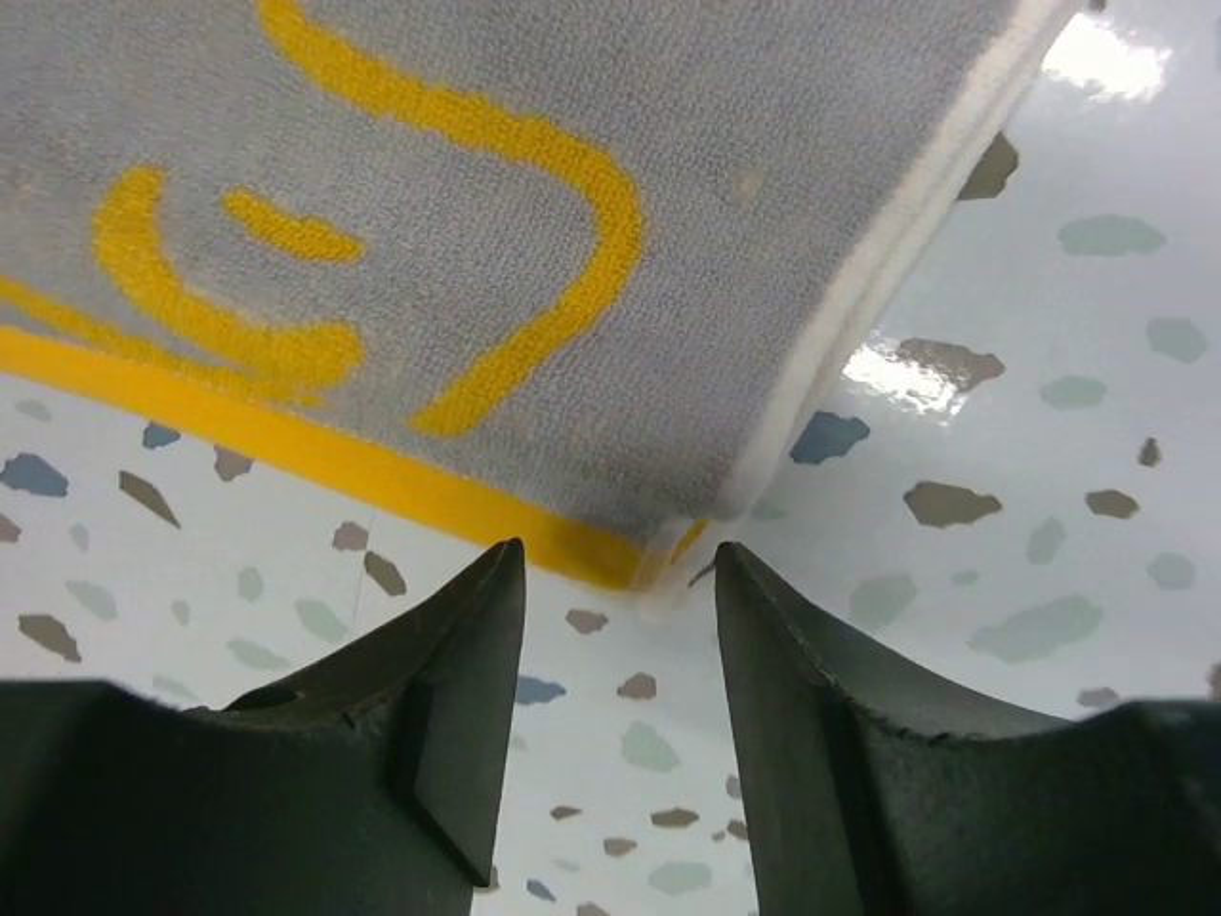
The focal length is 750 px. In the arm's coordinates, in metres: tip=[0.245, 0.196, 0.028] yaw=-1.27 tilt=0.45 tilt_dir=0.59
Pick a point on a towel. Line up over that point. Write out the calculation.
Towel: at (575, 229)
Going straight down, the gripper lands at: (627, 527)
Error right in the image: about -0.008 m
Error up in the image: about 0.061 m
Image right, in the arm's axes = (cos(yaw), sin(yaw)) = (cos(-1.27), sin(-1.27)) = (0.296, -0.955)
Image up, in the arm's axes = (-sin(yaw), cos(yaw)) = (0.955, 0.296)
Move = error right * image right + error up * image up = -0.008 * (0.296, -0.955) + 0.061 * (0.955, 0.296) = (0.056, 0.026) m
Target = tip + move = (0.245, 0.196) + (0.056, 0.026) = (0.301, 0.222) m
Length of the move = sqrt(0.056^2 + 0.026^2) = 0.062 m
Lined up before moving (within 0.02 m)? 0.062 >= 0.02, so no
